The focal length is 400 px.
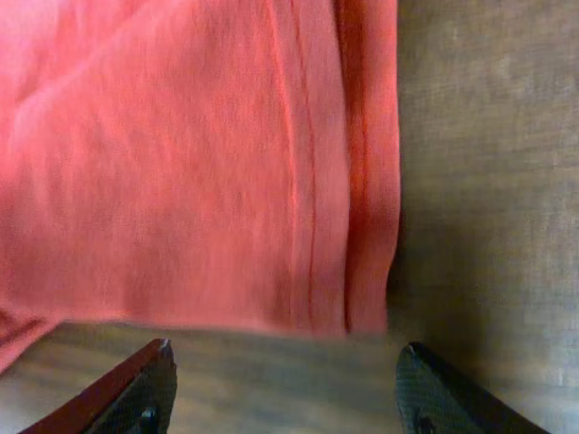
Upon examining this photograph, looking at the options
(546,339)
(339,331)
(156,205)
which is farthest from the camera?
(156,205)

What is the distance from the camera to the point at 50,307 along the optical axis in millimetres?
155

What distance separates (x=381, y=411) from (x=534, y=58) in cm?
9.4

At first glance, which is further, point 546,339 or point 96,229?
point 96,229

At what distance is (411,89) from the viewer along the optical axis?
10.4 centimetres

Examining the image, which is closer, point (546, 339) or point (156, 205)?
point (546, 339)

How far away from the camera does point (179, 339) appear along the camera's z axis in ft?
0.442

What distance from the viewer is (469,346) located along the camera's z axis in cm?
9.5

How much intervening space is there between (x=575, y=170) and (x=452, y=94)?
32 millimetres

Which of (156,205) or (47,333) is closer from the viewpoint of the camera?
(156,205)

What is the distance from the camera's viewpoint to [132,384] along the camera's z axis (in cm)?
7.0

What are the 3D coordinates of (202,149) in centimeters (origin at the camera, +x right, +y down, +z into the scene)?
(-2.7, -2.1, 12.1)

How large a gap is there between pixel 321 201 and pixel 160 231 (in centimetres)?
5.7

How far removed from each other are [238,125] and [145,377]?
0.233 feet

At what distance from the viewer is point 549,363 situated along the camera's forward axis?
88 mm

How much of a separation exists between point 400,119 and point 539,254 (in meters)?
0.046

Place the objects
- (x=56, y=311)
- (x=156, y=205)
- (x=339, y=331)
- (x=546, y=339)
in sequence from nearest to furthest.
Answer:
(x=546, y=339), (x=339, y=331), (x=156, y=205), (x=56, y=311)

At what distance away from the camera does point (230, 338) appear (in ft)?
0.412

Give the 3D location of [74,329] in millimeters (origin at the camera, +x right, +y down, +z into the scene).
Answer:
(-87, 45, 159)

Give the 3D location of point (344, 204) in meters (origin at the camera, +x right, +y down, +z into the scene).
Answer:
(0.015, -0.003, 0.106)

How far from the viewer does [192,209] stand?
12.5 centimetres

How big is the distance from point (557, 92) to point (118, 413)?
0.360ft

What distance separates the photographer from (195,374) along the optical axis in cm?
13.1
